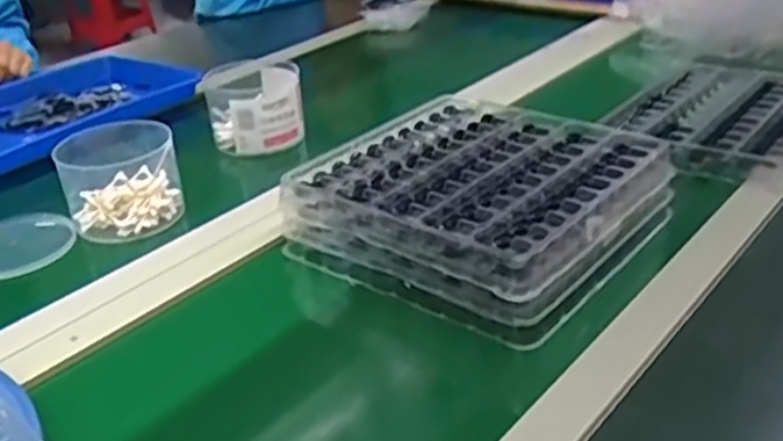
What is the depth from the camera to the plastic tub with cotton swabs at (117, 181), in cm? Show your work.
Edge pixels: (62, 191), (179, 170)
Real span across the line of sight ≈ 11.6 cm
Span in the image = √((179 - 62)² + (191 - 170)²) = 119 px
Focal length ≈ 820 px
Distance = focal length · real span / span in the image = 820 · 11.6 / 119 = 79.9 cm
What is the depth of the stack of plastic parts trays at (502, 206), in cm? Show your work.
Edge pixels: (285, 175), (619, 252)
Real span across the line of sight ≈ 30.8 cm
Span in the image = √((619 - 285)² + (252 - 175)²) = 343 px
Distance = focal length · real span / span in the image = 820 · 30.8 / 343 = 73.6 cm
